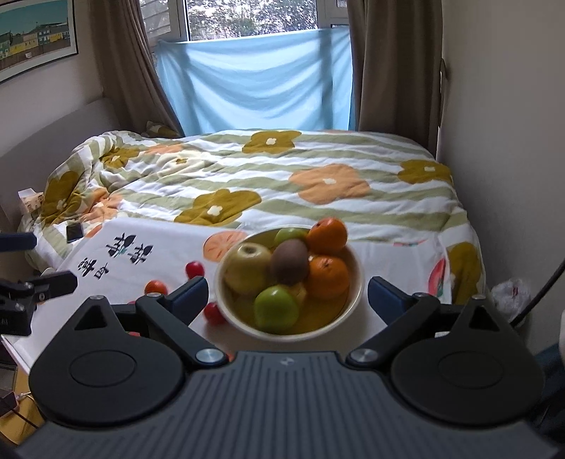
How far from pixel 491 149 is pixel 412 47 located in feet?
2.370

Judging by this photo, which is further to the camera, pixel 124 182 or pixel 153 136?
pixel 153 136

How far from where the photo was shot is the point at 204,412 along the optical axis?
0.126ft

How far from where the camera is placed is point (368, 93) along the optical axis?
1277 millimetres

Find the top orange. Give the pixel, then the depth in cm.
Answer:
(327, 236), 34.6 cm

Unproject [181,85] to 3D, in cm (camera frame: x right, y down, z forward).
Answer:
(-72.1, -91.6, 156.1)

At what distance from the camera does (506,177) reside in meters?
0.660

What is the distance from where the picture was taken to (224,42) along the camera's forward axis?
4.466 ft

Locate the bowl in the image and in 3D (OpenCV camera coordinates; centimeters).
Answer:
[355,282], at (9.1, 8.5, 32.8)

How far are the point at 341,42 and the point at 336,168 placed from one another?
34.73 inches

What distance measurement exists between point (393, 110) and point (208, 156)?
3.365 feet

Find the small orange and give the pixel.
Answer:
(155, 287)

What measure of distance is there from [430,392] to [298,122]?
1701mm

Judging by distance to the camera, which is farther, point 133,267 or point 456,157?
point 456,157

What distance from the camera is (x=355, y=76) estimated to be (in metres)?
1.302

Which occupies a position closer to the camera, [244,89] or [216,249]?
[216,249]

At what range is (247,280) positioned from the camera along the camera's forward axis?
31.9cm

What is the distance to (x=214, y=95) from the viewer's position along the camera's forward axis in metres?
1.577

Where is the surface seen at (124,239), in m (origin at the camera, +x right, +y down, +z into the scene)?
(-0.339, 0.044, 0.478)

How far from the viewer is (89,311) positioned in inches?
2.66
